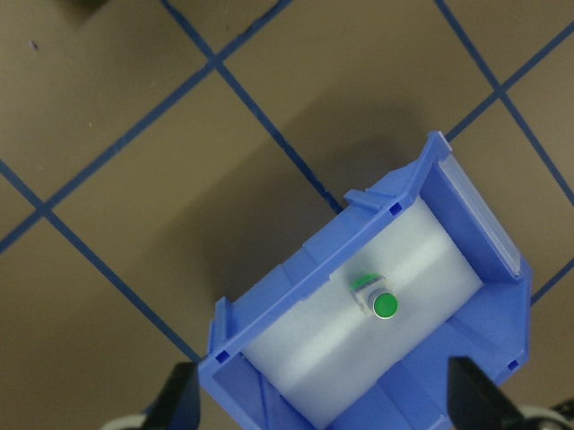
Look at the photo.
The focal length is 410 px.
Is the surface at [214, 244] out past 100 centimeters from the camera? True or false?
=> false
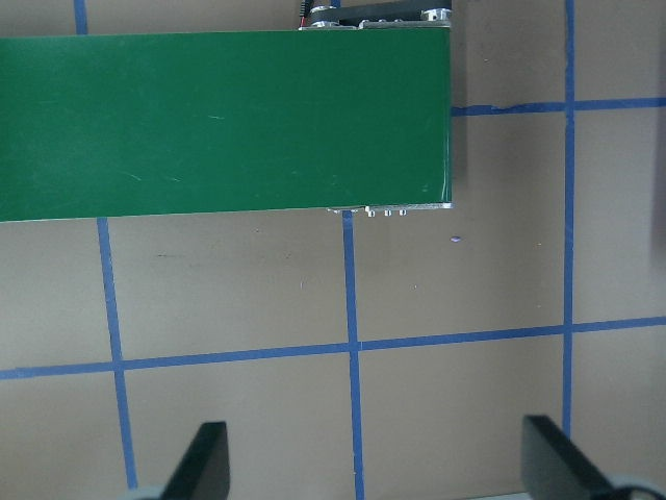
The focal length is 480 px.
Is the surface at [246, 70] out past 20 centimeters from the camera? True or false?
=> true
